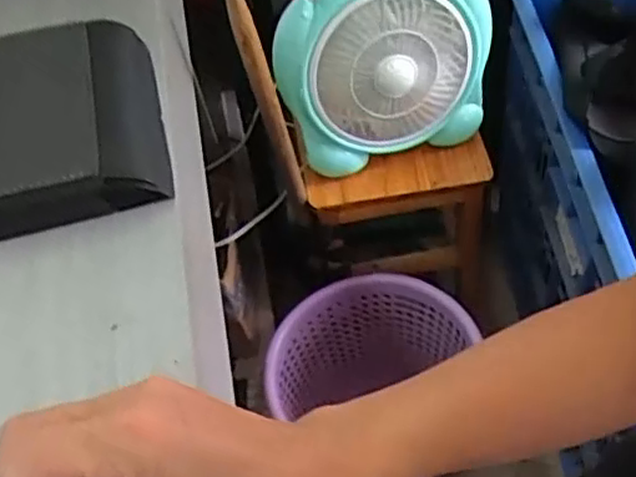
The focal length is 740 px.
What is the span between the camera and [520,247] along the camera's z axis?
1.141 meters

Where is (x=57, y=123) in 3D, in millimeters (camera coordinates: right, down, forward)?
(-185, -81, 570)

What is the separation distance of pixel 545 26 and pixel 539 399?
2.233ft

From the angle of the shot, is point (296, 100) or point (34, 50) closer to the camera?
point (34, 50)

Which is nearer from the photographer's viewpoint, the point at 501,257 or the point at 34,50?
the point at 34,50

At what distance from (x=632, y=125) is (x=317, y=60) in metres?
0.354

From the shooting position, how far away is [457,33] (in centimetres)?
85.6

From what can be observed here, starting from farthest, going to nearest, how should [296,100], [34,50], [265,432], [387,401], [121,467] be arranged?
[296,100] > [34,50] > [387,401] > [265,432] > [121,467]

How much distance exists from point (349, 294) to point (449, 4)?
1.277 ft

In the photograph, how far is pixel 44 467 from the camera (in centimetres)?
26.2

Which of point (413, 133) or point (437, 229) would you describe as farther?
point (437, 229)

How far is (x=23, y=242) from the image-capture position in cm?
49.1

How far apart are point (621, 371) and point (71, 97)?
41.3 cm

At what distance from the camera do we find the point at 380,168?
88.3 centimetres

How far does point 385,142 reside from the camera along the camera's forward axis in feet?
2.869

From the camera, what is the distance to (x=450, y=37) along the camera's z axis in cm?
86.9

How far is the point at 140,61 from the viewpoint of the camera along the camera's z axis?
569 mm

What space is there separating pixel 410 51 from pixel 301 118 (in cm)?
14.3

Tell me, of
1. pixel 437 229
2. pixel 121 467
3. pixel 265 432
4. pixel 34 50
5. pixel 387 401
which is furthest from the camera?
pixel 437 229

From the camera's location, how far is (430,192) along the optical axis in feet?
2.891

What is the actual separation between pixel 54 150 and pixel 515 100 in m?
0.665

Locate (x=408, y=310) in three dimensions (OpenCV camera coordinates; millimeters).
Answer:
(125, 100, 1011)

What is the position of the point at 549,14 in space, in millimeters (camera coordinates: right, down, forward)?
(284, -274, 905)
